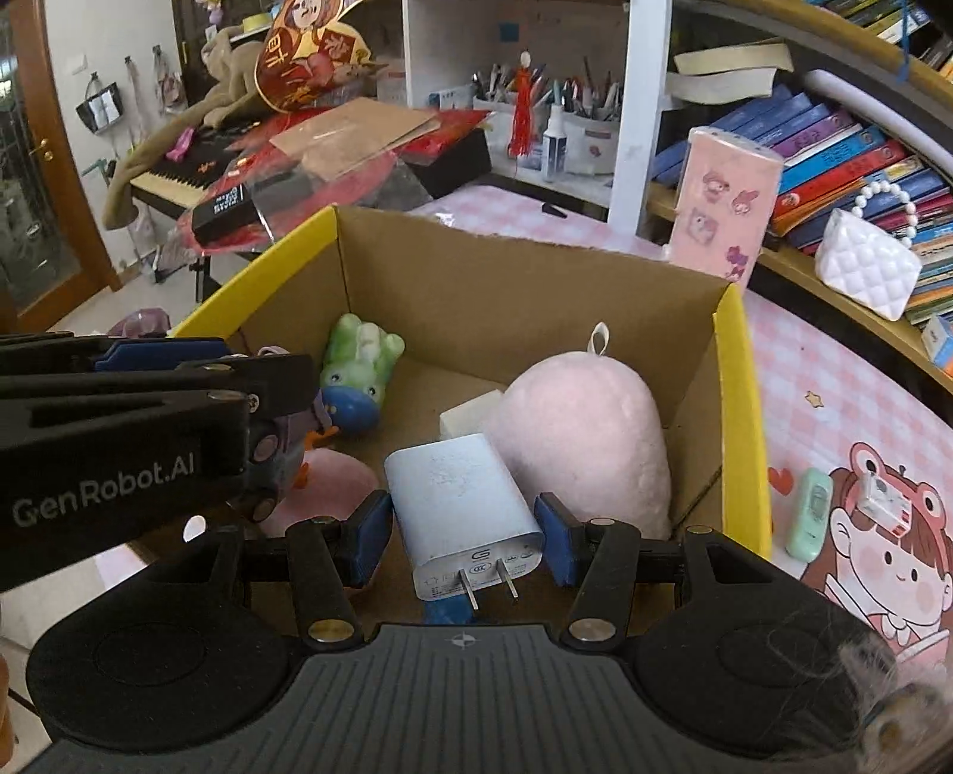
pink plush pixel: (580,429)
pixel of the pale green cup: Pale green cup not found.
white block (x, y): (467,414)
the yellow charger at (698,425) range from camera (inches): Not in frame.
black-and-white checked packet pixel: Not in view.
